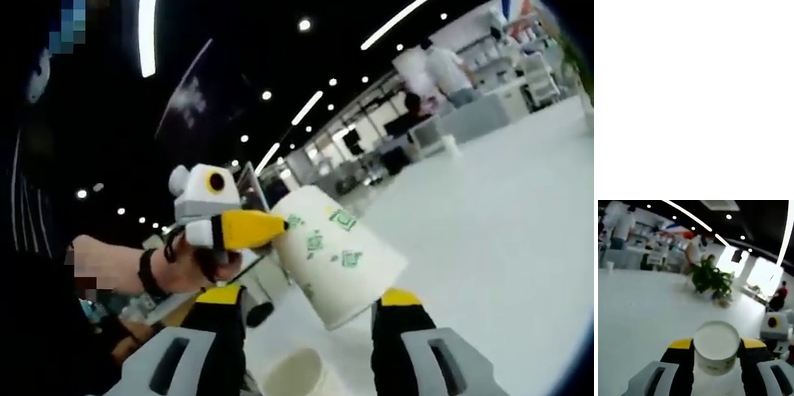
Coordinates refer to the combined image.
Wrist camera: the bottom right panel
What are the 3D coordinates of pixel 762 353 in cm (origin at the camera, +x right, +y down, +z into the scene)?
(5.3, 4.9, 6.4)

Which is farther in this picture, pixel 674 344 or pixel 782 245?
pixel 782 245

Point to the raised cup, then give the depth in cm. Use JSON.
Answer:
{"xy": [716, 346], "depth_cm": 9.9}

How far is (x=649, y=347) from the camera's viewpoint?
285 mm

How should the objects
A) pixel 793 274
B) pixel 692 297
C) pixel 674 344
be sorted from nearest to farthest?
1. pixel 674 344
2. pixel 692 297
3. pixel 793 274

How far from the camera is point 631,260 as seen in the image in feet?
2.772

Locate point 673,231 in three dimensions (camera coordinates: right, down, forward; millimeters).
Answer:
(-1297, -3292, 4313)

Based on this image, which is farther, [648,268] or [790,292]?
[790,292]

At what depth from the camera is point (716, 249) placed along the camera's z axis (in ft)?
17.640

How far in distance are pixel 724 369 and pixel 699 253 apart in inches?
66.36

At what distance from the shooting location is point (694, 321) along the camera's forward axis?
0.521 m

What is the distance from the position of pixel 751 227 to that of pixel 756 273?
2.440m

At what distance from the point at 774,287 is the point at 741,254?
3357 mm

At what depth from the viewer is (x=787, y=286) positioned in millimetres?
3334

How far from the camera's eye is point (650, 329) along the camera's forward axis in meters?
0.363

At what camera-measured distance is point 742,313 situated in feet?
2.869

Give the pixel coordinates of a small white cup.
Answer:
(610,266)

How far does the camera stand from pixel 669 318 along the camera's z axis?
469 mm

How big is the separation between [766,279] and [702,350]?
5.221m
